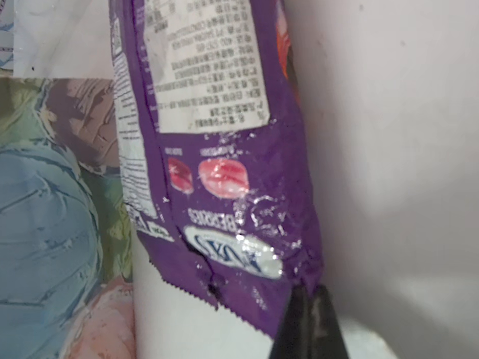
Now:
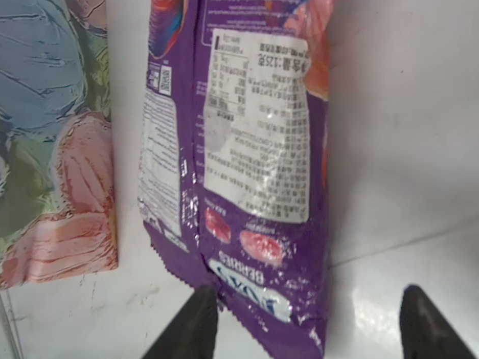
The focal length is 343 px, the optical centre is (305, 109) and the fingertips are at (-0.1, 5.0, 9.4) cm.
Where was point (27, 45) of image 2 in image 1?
[20, 242]
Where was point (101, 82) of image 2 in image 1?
[121, 234]
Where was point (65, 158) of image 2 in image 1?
out of view
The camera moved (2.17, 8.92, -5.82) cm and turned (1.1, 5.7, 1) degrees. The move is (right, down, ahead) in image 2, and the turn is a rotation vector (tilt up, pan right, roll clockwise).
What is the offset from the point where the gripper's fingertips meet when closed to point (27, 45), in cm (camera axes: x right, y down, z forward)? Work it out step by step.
Match in image 1: (20, 242)
Lens distortion: small
Corrected for the turn = (20, 242) rotated by (-1.1, -5.7, -1) degrees = (-43, 269)
Disparity in y = 269 − 45 = 224 px
Pixels from centre = 269 − 109 = 160 px
Depth = (focal length × move down − pixels from centre × move ahead) / disparity = (343 × 8.92 − 160 × (-5.82)) / 224 = (3059.56 − (-931.2)) / 224 = 3990.76 / 224 = 17.8 cm
Right of the camera ≈ -14.4 cm
Down from the camera ≈ -3.1 cm
From the fingertips = (right, down, depth) − fingertips = (-14.4, -3.1, 17.8) − (-0.1, 5.0, 9.4) = (-14.3, -8.1, 8.4) cm
Between the fingers? no
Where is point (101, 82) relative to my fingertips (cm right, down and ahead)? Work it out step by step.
Match in image 1: (121, 234)
Lens distortion: small
Corrected for the turn = (121, 234) rotated by (-1.1, -5.7, -1) degrees = (75, 253)
Disparity in y = 253 − 82 = 171 px
Pixels from centre = 253 − 109 = 144 px
Depth = (focal length × move down − pixels from centre × move ahead) / disparity = (343 × 8.92 − 144 × (-5.82)) / 171 = (3059.56 − (-838.08)) / 171 = 3897.64 / 171 = 22.8 cm
Right of the camera = (x − centre x) × depth / focal length = (101 − 305) × 22.8 / 343 = -13.6 cm
Down from the camera = (y − centre y) × depth / focal length = (82 − 109) × 22.8 / 343 = -1.8 cm
From the fingertips = (right, down, depth) − fingertips = (-13.6, -1.8, 22.8) − (-0.1, 5.0, 9.4) = (-13.5, -6.8, 13.4) cm
Between the fingers? no
